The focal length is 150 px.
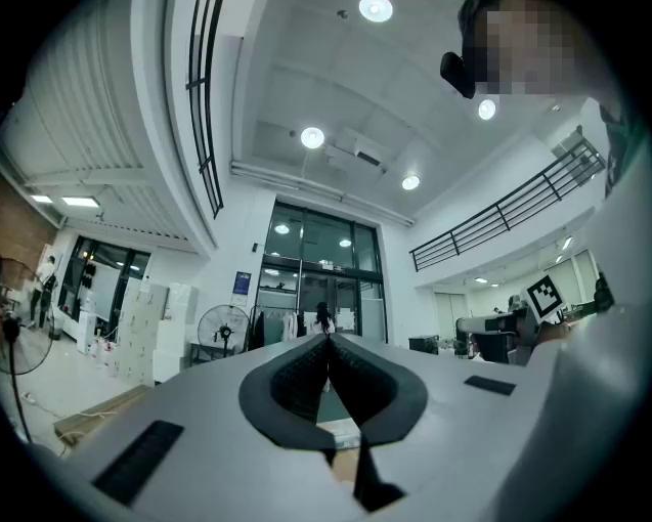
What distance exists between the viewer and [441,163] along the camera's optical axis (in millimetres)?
4212

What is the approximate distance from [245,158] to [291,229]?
2.78 meters

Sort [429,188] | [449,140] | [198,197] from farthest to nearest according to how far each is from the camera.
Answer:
[429,188] → [449,140] → [198,197]

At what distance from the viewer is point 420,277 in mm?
5192

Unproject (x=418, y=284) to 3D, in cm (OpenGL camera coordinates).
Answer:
(341.2, -86.1, -521.7)

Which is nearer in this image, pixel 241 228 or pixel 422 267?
pixel 241 228

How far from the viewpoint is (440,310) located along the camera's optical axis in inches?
220.56

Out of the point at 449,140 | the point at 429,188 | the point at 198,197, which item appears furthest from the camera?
the point at 429,188

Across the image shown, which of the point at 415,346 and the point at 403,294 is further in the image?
the point at 403,294

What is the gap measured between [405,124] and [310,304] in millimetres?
5910

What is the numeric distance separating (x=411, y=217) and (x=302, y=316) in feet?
19.96

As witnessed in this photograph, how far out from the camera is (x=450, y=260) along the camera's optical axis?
13.868 feet

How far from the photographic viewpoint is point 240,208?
11.923 ft

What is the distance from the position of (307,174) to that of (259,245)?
3059 mm

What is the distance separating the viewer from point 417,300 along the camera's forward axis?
16.743 ft

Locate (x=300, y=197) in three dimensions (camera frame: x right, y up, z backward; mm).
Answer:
(-800, 2006, -4588)

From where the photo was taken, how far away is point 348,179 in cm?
530.6

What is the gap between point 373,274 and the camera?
16.617ft

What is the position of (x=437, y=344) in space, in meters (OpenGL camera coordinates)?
(3.177, -2.391, -3.546)

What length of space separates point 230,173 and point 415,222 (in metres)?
7.00

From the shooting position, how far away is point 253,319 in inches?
113.05

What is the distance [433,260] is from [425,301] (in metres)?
1.64

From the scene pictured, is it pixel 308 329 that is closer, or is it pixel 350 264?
pixel 308 329
